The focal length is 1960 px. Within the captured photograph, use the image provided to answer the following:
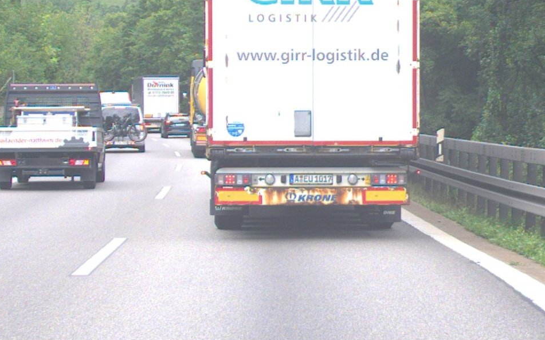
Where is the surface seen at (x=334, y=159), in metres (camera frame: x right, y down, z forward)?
(0.84, -0.13, 26.53)

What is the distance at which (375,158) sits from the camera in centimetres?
2387

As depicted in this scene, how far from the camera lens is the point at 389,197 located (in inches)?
903

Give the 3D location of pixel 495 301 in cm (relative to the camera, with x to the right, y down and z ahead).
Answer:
(176, 104, 1550)

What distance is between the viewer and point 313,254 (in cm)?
2067

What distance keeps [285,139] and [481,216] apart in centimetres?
578

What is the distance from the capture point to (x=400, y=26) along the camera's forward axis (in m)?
22.7

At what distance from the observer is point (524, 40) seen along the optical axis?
55580 millimetres

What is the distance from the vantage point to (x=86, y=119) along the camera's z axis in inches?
1552

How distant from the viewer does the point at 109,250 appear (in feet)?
70.8

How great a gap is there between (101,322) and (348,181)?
30.9 ft

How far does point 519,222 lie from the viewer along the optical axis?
2618 cm

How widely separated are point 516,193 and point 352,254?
16.5ft

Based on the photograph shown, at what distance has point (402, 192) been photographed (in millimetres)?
22903

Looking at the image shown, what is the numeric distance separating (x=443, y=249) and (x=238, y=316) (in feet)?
25.0

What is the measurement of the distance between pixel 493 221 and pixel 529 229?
2417mm

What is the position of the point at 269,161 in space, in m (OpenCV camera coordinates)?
(-0.04, -0.10, 23.94)
